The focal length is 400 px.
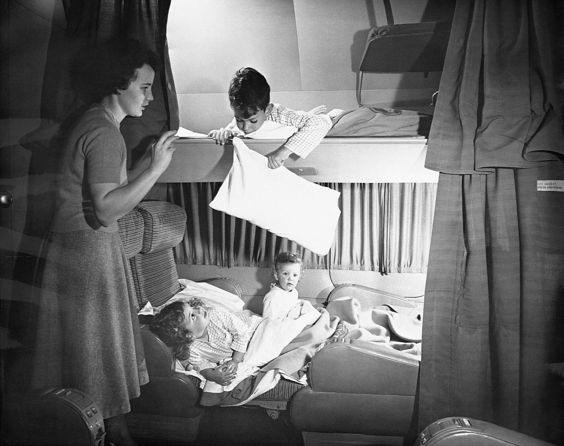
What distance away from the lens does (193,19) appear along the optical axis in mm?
1375

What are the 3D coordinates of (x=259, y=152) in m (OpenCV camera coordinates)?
(-0.08, -0.25, 1.42)

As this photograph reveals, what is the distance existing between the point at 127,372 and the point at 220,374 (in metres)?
0.33

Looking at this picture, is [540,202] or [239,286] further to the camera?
[239,286]

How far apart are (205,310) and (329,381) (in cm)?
51

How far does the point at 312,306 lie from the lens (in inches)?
59.7

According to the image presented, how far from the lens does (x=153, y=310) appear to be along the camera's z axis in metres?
1.48

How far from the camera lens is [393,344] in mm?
1504

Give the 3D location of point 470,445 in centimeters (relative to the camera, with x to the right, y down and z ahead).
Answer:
(55, 65, 118)

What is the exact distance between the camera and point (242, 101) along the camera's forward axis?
54.7 inches

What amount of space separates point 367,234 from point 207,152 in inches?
25.7

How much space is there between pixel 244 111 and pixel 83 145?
0.55m

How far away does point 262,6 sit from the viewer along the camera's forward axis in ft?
4.43

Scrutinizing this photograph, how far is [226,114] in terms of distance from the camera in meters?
1.42

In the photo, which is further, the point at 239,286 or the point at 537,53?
the point at 239,286

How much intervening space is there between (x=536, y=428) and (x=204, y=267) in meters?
1.28

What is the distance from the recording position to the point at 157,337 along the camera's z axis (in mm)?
1429

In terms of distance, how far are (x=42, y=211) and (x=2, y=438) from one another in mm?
807

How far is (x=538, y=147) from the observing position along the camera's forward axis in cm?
122

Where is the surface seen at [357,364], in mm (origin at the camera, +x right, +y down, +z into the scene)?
(259, 487, 1386)
